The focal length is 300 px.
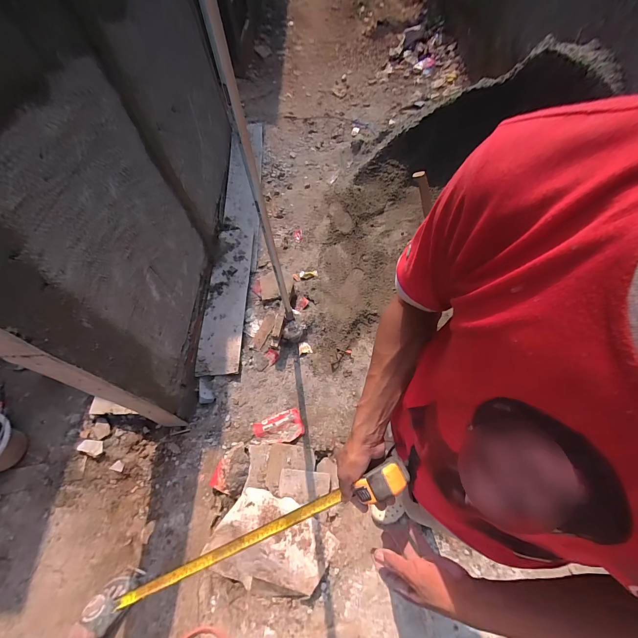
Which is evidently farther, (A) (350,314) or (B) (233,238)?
(B) (233,238)

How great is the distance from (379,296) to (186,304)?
953 mm

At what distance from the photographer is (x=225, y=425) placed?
1.351m

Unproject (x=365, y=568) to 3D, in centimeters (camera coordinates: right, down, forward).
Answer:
(16.3, 87.9, 105.7)

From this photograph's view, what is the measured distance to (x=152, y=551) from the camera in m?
1.099

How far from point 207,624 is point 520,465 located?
130.8 centimetres

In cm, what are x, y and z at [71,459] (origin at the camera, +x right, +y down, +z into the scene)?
(-97.0, 55.0, 117.8)

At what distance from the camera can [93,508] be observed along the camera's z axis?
112.1cm

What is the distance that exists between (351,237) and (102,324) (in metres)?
1.256

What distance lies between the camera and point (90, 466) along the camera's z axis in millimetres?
1176

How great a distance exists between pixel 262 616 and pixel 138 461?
73.0 centimetres

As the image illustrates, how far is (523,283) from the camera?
0.198 metres

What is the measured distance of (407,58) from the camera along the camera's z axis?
74.82 inches

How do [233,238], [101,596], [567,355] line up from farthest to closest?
[233,238] → [101,596] → [567,355]

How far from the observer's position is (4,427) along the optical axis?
1.094 metres

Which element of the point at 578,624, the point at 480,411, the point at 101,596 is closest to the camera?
the point at 480,411

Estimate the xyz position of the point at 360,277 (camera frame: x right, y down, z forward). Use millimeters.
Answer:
(220, -220, 1598)

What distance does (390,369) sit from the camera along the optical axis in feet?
1.497

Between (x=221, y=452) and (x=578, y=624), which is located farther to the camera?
(x=221, y=452)

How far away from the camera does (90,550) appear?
1058mm

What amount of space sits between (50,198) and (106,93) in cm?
43.7

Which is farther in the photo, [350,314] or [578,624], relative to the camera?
[350,314]

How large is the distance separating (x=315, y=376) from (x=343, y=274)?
562 millimetres
